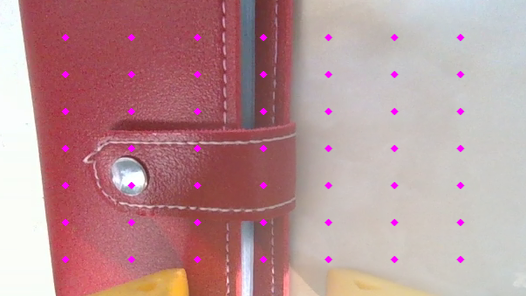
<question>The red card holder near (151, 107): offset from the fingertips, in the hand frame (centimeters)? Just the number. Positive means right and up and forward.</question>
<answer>(-2.5, 4.8, 0.8)</answer>
